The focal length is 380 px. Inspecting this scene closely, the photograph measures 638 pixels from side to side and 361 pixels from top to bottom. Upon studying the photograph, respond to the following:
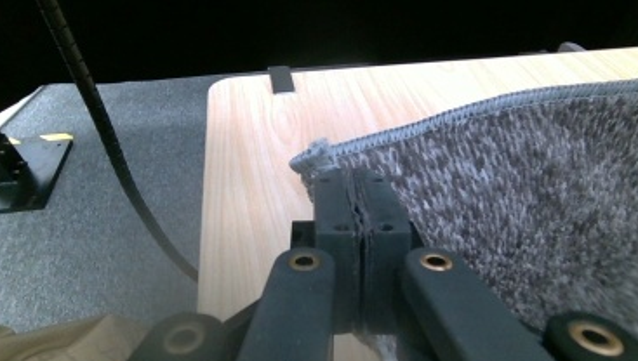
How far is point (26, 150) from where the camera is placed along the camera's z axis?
1.27 meters

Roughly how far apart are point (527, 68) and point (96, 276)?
1041 mm

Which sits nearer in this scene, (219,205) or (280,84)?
(219,205)

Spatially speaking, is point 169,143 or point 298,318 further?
point 169,143

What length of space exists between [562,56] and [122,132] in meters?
1.38

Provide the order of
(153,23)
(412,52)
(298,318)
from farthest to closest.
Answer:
(412,52), (153,23), (298,318)

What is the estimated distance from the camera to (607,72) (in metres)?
0.41

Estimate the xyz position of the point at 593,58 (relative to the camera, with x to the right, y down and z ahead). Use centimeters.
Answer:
(31.1, -13.9, 42.7)

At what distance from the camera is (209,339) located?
0.06m

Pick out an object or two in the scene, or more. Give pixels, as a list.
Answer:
- cloth [539,196]

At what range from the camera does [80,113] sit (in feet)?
4.78

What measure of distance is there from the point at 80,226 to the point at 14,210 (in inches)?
8.46

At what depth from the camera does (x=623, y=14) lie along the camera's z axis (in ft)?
4.12

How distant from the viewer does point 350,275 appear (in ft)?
0.27

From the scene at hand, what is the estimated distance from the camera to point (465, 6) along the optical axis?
118.8 cm

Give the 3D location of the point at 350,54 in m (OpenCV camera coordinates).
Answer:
(0.106, -0.426, 1.276)

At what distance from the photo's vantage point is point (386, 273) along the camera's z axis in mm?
80

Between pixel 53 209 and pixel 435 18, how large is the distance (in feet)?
4.34
